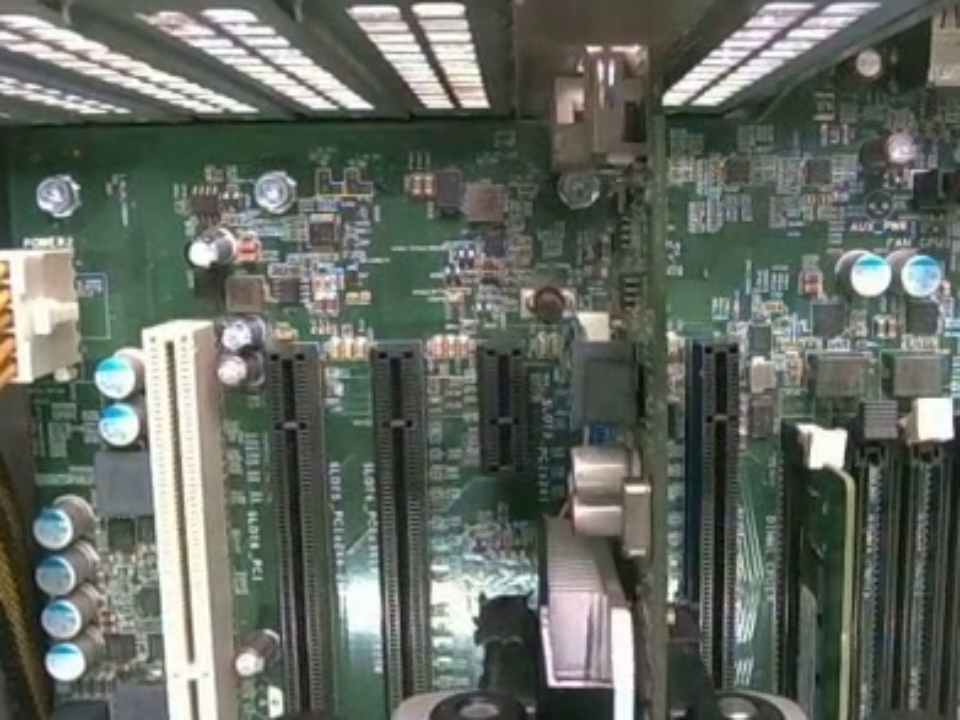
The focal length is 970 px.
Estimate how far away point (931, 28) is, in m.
0.171
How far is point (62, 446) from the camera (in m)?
0.193
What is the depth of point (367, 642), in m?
0.199
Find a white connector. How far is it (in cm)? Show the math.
Pixel: (42, 278)
Edges: (12, 252), (21, 382)
Span in the image = sqrt((21 - 12)^2 + (382 - 252)^2) = 130 px
True span: about 2.3 cm
Depth = focal length * true span / span in the image = 970 * 2.3 / 130 = 17.2 cm
